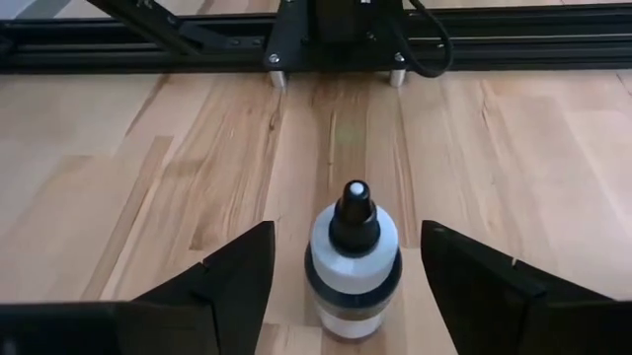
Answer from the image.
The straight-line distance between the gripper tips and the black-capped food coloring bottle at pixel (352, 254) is 1.8 centimeters.
